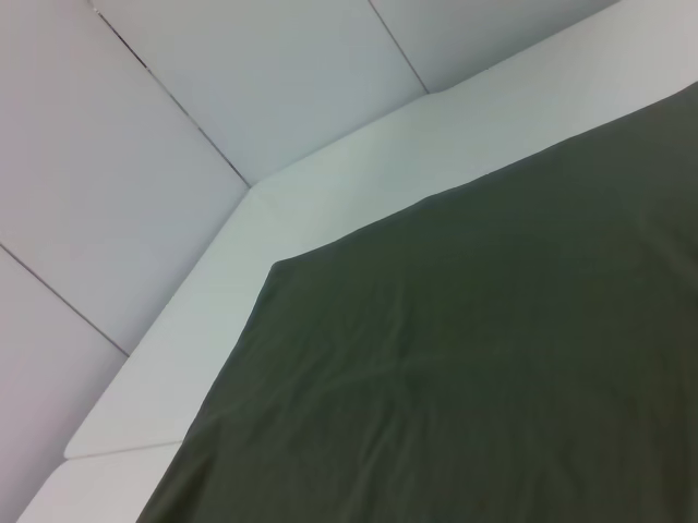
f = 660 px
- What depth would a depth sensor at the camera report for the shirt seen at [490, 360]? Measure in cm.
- Approximately 46.3 centimeters.
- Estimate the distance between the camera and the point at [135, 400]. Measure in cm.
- Approximately 80.2 centimeters.
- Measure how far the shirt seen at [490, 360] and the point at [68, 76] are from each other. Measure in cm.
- Approximately 78.7 centimeters.
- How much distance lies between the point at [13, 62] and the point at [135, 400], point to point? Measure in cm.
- Approximately 49.1 centimeters.
